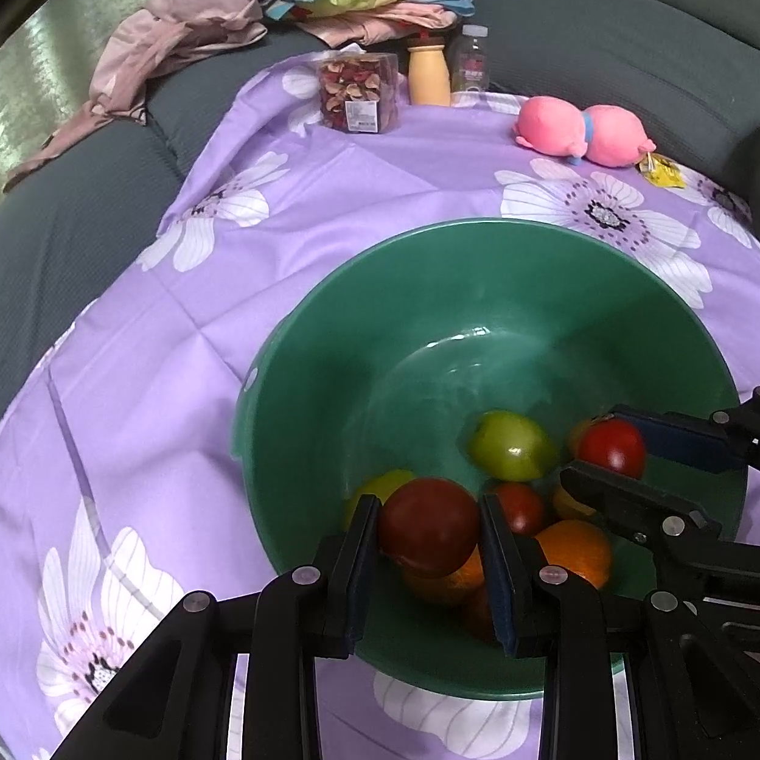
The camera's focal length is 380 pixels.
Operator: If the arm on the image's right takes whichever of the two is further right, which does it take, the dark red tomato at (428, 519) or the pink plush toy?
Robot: the pink plush toy
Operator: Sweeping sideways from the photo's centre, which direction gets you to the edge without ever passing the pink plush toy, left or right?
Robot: left
